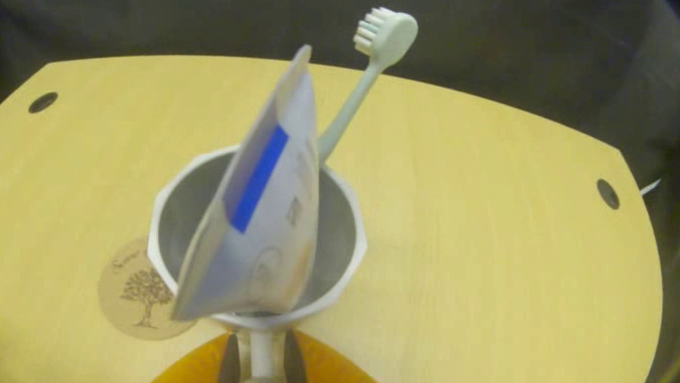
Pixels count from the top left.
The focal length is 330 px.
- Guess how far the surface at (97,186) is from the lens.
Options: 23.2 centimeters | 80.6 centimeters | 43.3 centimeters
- 23.2 centimeters
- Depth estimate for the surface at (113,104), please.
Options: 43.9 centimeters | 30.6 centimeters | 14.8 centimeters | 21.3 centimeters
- 30.6 centimeters
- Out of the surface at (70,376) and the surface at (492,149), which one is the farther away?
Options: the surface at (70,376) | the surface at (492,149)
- the surface at (492,149)
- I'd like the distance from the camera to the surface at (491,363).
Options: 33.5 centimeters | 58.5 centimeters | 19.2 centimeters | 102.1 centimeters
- 19.2 centimeters
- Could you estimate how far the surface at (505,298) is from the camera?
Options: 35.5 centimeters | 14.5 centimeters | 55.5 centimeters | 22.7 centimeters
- 22.7 centimeters
